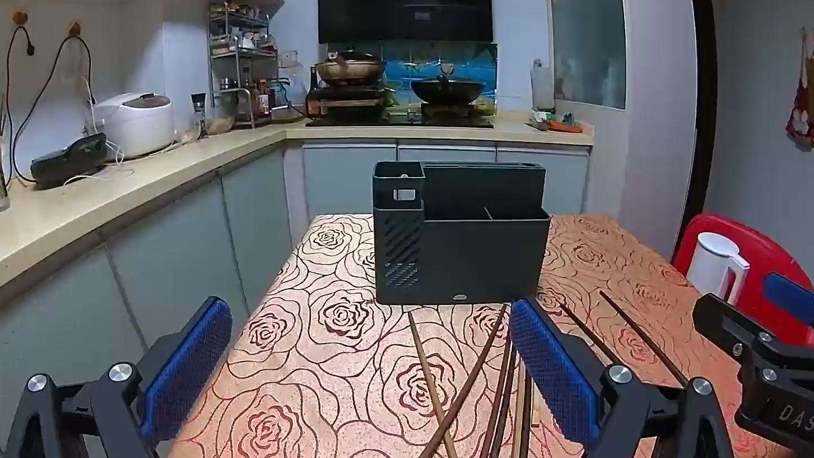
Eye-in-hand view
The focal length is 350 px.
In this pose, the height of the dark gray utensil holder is 159 mm.
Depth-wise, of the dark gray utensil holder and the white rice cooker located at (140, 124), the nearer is the dark gray utensil holder.
